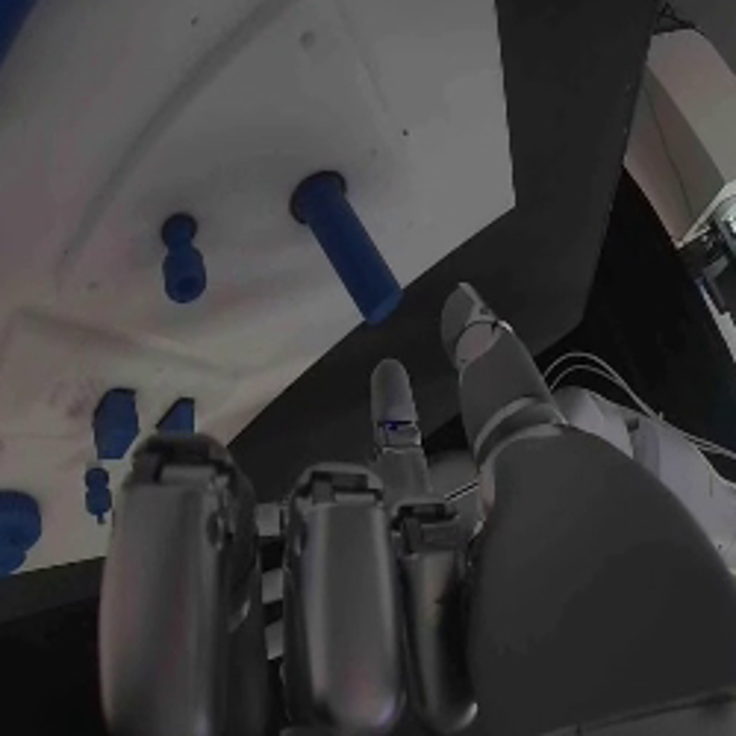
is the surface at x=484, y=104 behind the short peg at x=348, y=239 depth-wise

Yes.

